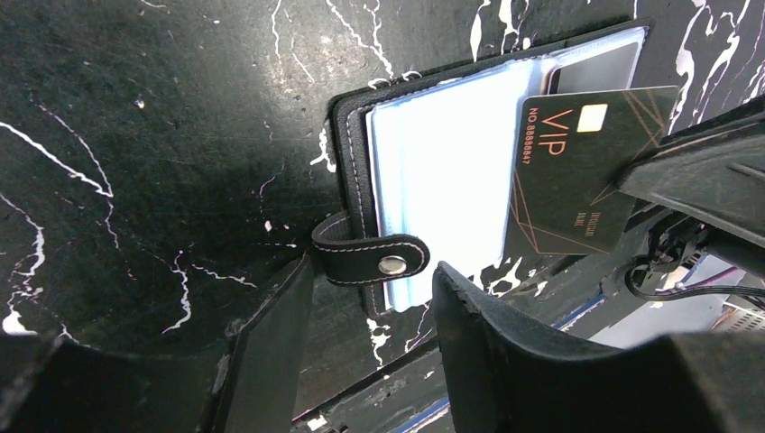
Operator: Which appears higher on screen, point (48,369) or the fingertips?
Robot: The fingertips are higher in the picture.
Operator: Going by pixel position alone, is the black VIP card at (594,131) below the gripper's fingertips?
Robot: No.
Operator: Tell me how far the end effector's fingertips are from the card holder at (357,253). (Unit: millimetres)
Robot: I estimate 22 millimetres.
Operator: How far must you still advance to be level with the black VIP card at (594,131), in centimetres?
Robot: 4.0 centimetres or so.
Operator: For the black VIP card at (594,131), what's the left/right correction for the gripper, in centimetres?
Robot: I'd say 8.7 centimetres right.
